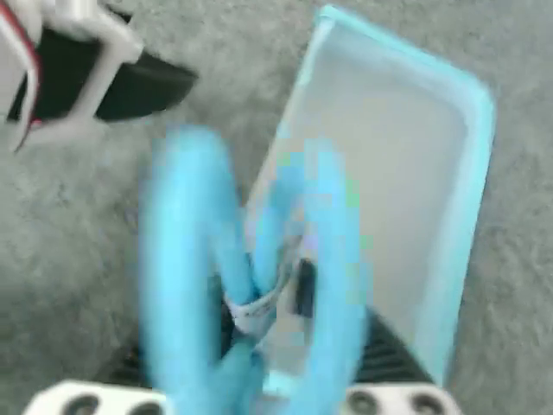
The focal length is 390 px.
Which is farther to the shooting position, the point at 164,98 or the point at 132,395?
the point at 164,98

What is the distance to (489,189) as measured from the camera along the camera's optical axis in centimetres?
24.8

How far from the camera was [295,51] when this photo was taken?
0.811 ft

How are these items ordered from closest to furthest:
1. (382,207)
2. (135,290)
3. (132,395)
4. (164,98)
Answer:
(132,395) → (164,98) → (135,290) → (382,207)

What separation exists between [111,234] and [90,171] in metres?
0.038

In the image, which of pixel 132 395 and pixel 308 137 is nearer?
pixel 132 395

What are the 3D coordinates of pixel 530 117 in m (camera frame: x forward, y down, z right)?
(0.259, -0.060, 0.162)

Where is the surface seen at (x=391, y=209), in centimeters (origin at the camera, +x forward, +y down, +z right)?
(23.9, 0.1, 6.5)

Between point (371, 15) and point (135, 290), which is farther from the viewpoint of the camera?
point (371, 15)

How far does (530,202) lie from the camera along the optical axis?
25.1cm

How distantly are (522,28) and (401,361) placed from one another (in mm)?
278

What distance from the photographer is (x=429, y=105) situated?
0.825 ft

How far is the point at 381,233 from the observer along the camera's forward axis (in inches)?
9.28

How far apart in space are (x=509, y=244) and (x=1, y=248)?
0.974ft

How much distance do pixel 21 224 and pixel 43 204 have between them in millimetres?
16

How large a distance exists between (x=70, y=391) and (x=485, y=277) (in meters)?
0.233

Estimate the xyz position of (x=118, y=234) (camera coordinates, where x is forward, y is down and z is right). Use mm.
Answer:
(220, 15, -94)

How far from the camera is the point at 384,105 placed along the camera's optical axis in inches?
9.77

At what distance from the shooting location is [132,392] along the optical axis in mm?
74

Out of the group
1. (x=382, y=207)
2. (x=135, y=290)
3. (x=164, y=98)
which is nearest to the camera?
(x=164, y=98)

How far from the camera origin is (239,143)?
0.769 ft

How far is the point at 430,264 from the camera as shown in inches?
9.32

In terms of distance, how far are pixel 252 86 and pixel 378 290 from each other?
14.5 cm
